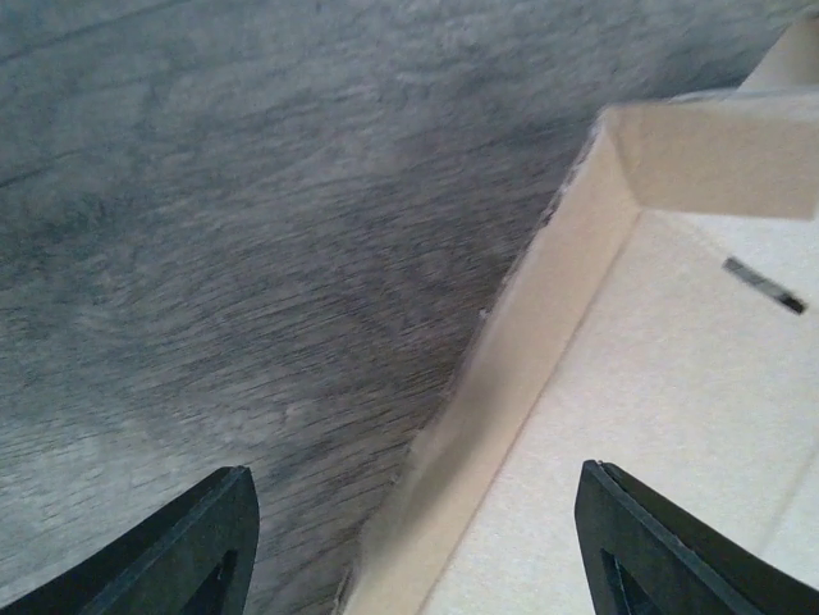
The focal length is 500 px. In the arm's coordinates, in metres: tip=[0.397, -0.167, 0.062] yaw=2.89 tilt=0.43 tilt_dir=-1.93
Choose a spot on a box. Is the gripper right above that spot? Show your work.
Box: at (646, 342)
Where the gripper would land: (408, 429)
Error right in the image ≈ 0.072 m
Error up in the image ≈ 0.025 m
Image right, in the arm's axes = (cos(yaw), sin(yaw)) = (cos(2.89), sin(2.89)) = (-0.969, 0.249)
Image up, in the arm's axes = (-sin(yaw), cos(yaw)) = (-0.249, -0.969)
Move = error right × image right + error up × image up = 0.072 × (-0.969, 0.249) + 0.025 × (-0.249, -0.969) = (-0.076, -0.006) m
Target = tip + move = (0.397, -0.167) + (-0.076, -0.006) = (0.321, -0.173) m
Distance to move = √((-0.076)² + (-0.006)²) = 0.076 m
Lined up (within 0.02 m)? 0.076 ≥ 0.02, so no
